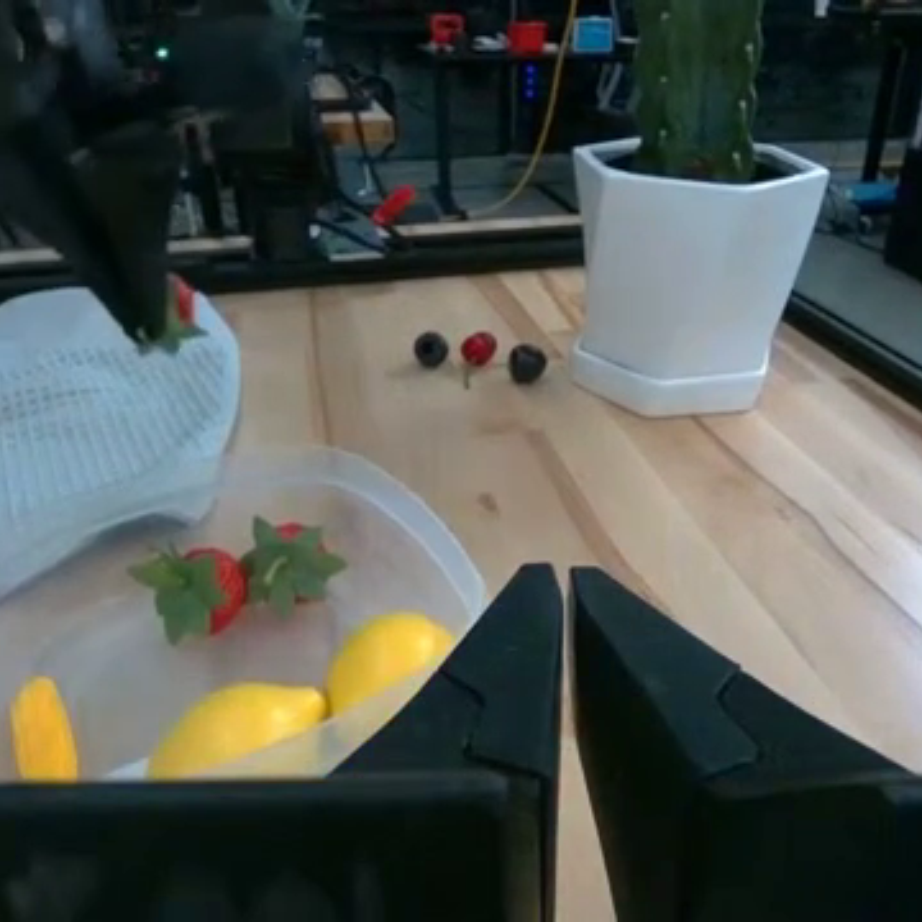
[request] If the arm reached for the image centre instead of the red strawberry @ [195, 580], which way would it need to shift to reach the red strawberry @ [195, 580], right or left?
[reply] Left
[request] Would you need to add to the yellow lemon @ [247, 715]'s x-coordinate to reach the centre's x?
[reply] Yes
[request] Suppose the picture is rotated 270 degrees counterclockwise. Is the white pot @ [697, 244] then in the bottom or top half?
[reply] Bottom
